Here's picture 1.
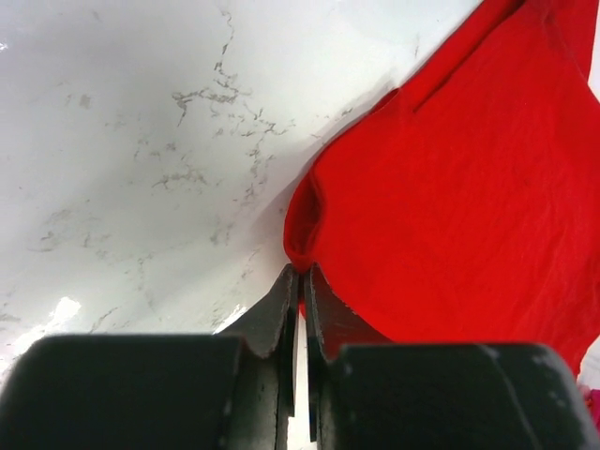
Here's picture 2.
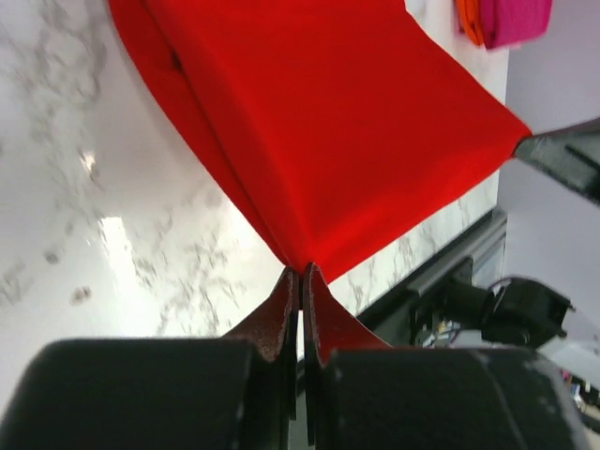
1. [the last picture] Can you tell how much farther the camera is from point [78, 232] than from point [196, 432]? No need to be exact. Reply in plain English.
The additional distance from the camera to point [78, 232], beyond point [196, 432], is 6 inches.
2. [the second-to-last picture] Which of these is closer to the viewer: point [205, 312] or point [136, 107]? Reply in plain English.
Comparing how far point [205, 312] and point [136, 107] are from the camera, the nearer is point [136, 107].
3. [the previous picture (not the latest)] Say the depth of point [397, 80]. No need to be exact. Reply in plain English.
The scene depth at point [397, 80] is 7 inches.
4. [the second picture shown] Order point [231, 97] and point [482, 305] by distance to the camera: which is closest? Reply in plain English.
In the depth comparison of point [231, 97] and point [482, 305], the closer one is point [231, 97].
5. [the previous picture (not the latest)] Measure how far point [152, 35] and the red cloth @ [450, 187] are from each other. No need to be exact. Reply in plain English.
The straight-line distance between point [152, 35] and the red cloth @ [450, 187] is 7 inches.
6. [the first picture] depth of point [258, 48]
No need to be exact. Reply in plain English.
The scene depth at point [258, 48] is 6 inches.
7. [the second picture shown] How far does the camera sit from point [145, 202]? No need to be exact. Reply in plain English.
In camera coordinates, point [145, 202] has a depth of 8 inches.
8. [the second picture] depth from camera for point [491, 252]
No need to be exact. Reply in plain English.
By my estimate, point [491, 252] is 28 inches from the camera.
